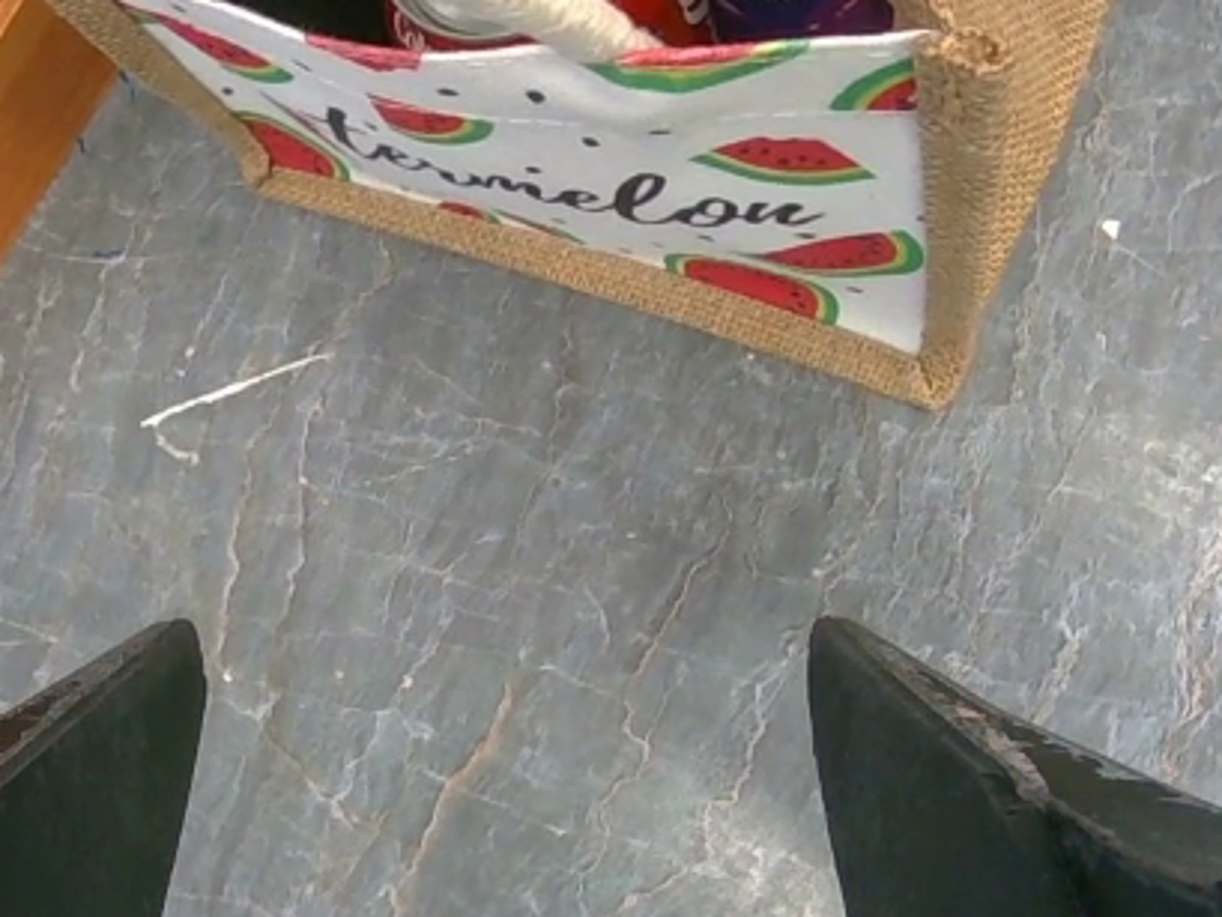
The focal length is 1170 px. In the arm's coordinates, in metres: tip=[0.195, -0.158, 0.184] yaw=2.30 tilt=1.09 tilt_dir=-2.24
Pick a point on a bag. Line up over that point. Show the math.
Bag: pixel (853, 177)
Going straight down, the gripper lands at: (713, 668)
Gap right in the image ≈ 0.046 m
Gap up in the image ≈ 0.084 m
Image right, in the arm's axes = (cos(yaw), sin(yaw)) = (cos(2.30), sin(2.30)) = (-0.666, 0.746)
Image up, in the arm's axes = (-sin(yaw), cos(yaw)) = (-0.746, -0.666)
Move = gap right × image right + gap up × image up = 0.046 × (-0.666, 0.746) + 0.084 × (-0.746, -0.666) = (-0.093, -0.022) m
Target = tip + move = (0.195, -0.158) + (-0.093, -0.022) = (0.102, -0.180) m
Length of the move = √((-0.093)² + (-0.022)²) = 0.096 m
Lined up before the move (within 0.02 m)? 0.096 ≥ 0.02, so no
